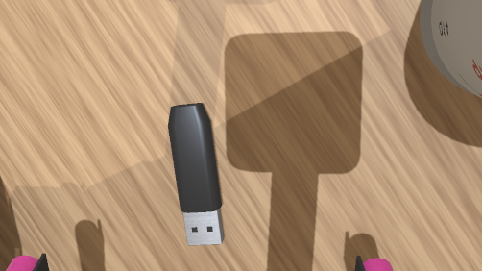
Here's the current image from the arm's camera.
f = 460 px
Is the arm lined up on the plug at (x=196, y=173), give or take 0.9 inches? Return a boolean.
true
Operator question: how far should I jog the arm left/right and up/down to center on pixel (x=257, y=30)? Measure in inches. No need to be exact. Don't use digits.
right one inch and up two inches
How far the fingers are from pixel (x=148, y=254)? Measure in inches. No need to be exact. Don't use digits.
two inches
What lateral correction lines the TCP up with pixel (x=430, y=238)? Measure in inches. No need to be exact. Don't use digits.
right three inches
